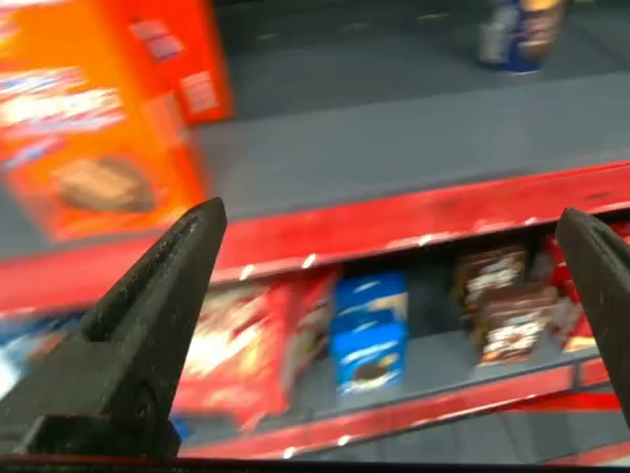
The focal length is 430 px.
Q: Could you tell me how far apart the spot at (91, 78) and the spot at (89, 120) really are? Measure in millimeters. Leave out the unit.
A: 26
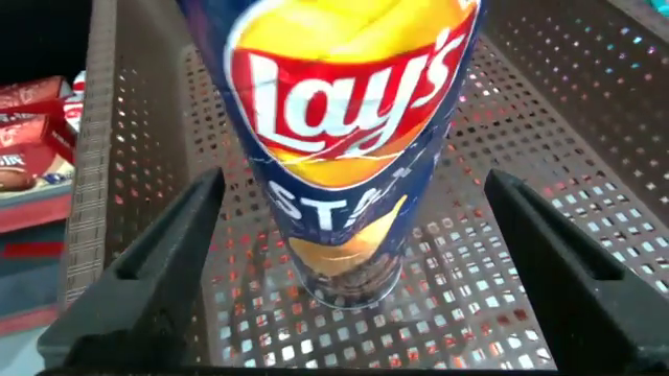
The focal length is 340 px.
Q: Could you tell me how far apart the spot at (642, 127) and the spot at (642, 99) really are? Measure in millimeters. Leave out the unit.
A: 18
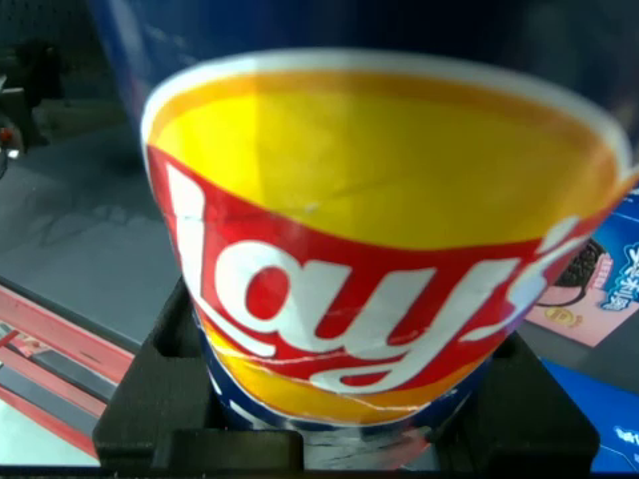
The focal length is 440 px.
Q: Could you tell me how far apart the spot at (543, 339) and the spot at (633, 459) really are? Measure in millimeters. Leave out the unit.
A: 180
